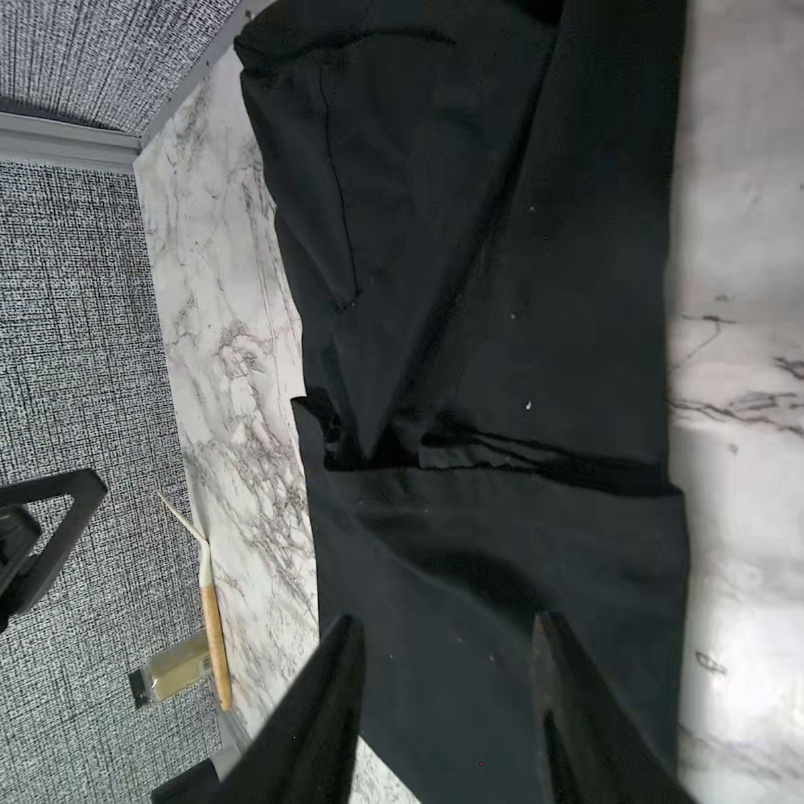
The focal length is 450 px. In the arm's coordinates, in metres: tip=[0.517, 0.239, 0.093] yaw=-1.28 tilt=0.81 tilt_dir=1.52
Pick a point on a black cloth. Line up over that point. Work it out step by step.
Black cloth: at (465, 129)
Where the gripper would land: (614, 523)
Error right in the picture ≈ -0.057 m
Error up in the picture ≈ 0.118 m
Picture right, in the arm's axes = (cos(yaw), sin(yaw)) = (cos(-1.28), sin(-1.28)) = (0.287, -0.958)
Picture up, in the arm's axes = (-sin(yaw), cos(yaw)) = (0.958, 0.287)
Move = error right · picture right + error up · picture up = -0.057 · (0.287, -0.958) + 0.118 · (0.958, 0.287) = (0.097, 0.088) m
New position = tip + move = (0.517, 0.239) + (0.097, 0.088) = (0.614, 0.327) m
Length of the move = √(0.097² + 0.088²) = 0.131 m
Lined up before the move (within 0.02 m)? 0.131 ≥ 0.02, so no
